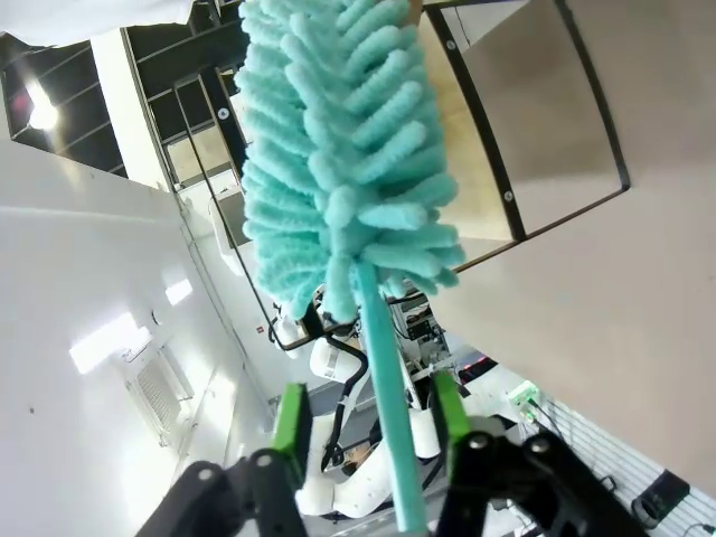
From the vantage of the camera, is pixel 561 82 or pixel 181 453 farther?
pixel 181 453

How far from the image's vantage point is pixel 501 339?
800mm

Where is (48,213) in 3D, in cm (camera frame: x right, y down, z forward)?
(-214.8, -44.1, 219.9)

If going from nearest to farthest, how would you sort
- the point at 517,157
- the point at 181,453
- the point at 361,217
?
1. the point at 361,217
2. the point at 517,157
3. the point at 181,453

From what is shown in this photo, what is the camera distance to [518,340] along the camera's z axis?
2.390 ft

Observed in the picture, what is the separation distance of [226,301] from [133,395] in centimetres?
355.2

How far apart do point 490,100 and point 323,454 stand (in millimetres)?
961

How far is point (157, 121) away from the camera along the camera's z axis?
208.48 inches

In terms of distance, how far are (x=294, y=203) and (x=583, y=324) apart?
0.52 m

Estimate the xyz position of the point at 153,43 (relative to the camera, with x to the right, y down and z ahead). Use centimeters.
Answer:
(-302.9, -347.1, 475.2)

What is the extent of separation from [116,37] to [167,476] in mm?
5858

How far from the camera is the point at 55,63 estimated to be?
4172 millimetres

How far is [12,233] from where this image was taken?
1731mm

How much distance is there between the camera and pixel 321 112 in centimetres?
12.1

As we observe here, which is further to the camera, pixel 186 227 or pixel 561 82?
pixel 186 227

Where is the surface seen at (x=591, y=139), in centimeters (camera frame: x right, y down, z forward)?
(24.6, -14.5, 35.9)

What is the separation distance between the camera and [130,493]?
189.6cm

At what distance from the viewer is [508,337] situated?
0.77m

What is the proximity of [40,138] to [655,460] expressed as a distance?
5970mm

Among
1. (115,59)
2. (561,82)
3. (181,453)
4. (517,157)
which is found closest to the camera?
(561,82)

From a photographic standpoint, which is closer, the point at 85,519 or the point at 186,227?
the point at 85,519

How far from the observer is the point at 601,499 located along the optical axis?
0.07m

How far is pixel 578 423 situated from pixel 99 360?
2673 mm
